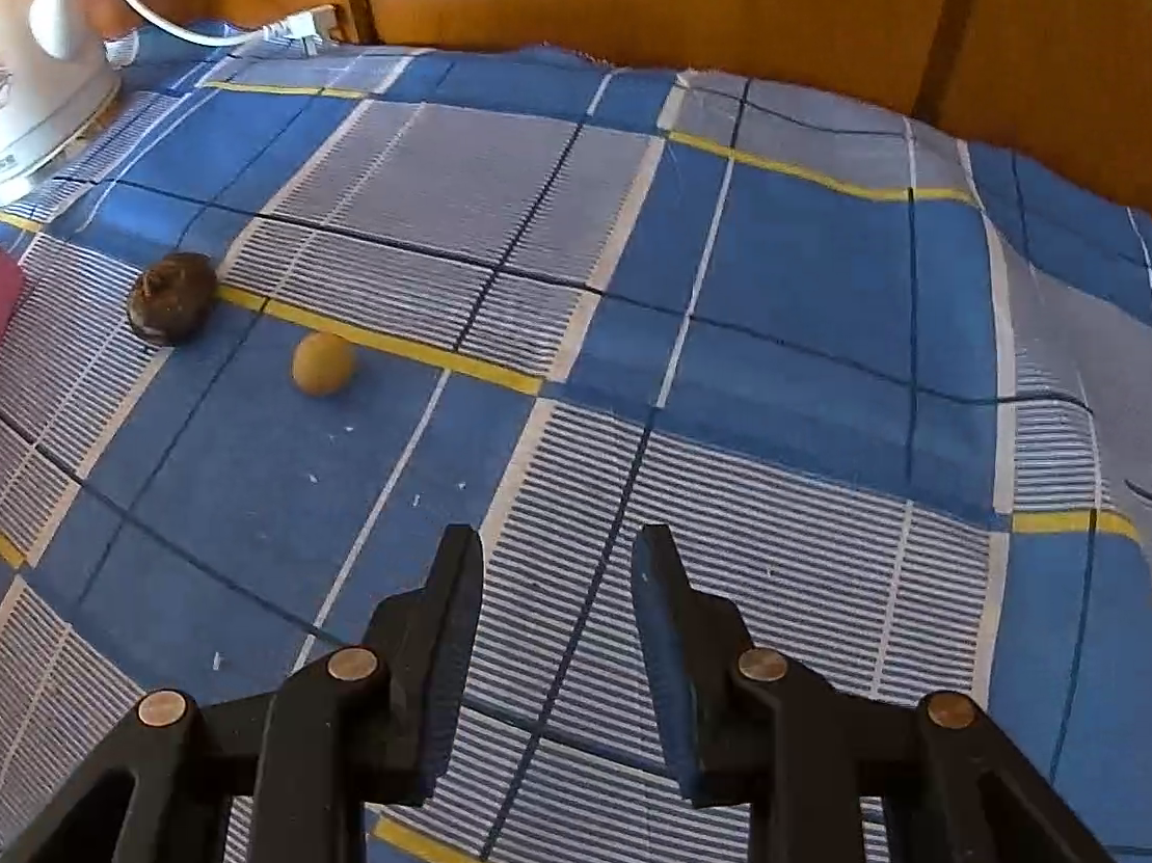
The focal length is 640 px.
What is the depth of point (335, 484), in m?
0.211
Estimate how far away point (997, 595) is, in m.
0.170
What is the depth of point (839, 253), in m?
0.256
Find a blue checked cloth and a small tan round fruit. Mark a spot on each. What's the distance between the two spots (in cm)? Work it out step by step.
Blue checked cloth: at (930, 403), depth ≈ 21.2 cm
Small tan round fruit: at (323, 361), depth ≈ 22.2 cm
Offset in the image plane ≈ 22.7 cm
Depth offset = 22.2 - 21.2 = 1.0 cm
Total distance = √(offset in the image plane² + depth offset²) = √(22.7² + 1.0²) = 22.7 cm
